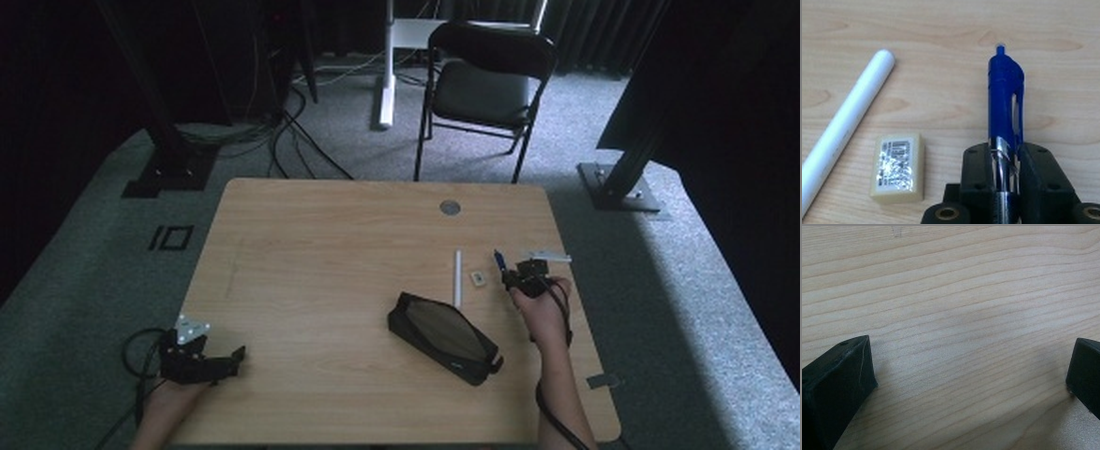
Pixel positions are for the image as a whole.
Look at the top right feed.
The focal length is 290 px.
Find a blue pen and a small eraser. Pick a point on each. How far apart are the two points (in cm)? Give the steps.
Blue pen: pixel (1004, 109), depth: about 11.3 cm
Small eraser: pixel (897, 167), depth: about 13.5 cm
Offset across the image: about 5.3 cm
Depth offset = 13.5 - 11.3 = 2.2 cm
Total distance = sqrt(offset across the image^2 + depth offset^2) = sqrt(5.3^2 + 2.2^2) = 5.7 cm
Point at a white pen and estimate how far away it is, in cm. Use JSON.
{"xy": [814, 172], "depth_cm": 14.1}
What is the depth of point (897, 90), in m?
0.174
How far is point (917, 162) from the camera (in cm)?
13.6
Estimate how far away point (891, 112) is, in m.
0.167
